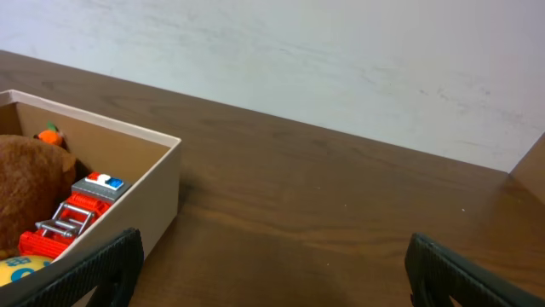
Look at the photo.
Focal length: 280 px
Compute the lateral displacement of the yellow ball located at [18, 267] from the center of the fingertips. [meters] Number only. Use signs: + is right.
-0.166
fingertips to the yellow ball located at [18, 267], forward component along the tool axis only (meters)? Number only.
0.060
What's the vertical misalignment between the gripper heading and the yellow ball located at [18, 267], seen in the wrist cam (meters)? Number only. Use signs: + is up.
-0.073
